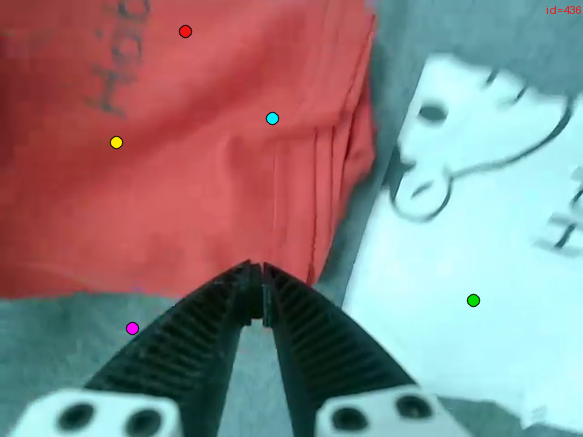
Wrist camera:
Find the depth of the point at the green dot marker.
19 cm.

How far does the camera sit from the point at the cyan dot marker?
17 cm.

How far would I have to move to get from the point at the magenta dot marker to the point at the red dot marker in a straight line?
15 cm.

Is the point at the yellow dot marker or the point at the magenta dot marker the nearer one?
The point at the yellow dot marker.

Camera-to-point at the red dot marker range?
16 cm.

